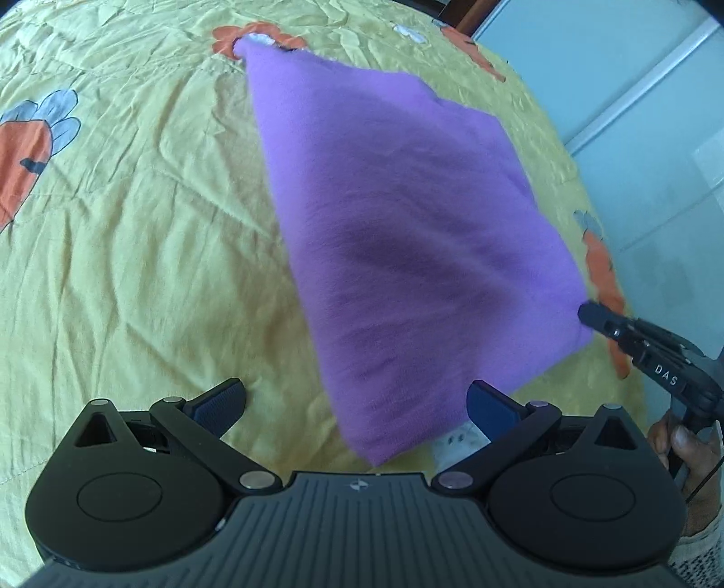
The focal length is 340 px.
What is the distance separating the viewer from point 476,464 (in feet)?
0.21

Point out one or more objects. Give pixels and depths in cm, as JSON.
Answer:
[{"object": "purple cloth", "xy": [408, 234], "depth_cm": 17.7}, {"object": "yellow bedspread", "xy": [136, 227], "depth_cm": 14.8}]

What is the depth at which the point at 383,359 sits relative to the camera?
0.15 metres

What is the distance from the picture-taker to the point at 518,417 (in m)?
0.09

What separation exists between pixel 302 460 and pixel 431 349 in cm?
8.2

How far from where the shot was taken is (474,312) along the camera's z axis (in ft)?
0.60

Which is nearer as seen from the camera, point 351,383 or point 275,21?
point 351,383

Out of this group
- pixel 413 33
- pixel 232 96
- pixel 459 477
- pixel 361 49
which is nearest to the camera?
pixel 459 477

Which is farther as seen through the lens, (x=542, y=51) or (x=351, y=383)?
(x=542, y=51)

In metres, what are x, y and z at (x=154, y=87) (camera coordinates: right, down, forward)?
(-0.152, -0.162, 0.181)

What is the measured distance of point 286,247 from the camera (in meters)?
0.17

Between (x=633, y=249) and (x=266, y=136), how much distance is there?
0.71 m

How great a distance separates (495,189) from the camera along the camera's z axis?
0.23 metres

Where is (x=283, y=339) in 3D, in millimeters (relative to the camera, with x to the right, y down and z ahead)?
(-35, 18, 159)

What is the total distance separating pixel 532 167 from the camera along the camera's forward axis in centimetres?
34.4

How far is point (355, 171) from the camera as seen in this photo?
0.18 m

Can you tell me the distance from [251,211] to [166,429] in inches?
5.24

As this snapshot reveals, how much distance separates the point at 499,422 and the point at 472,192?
0.560 ft
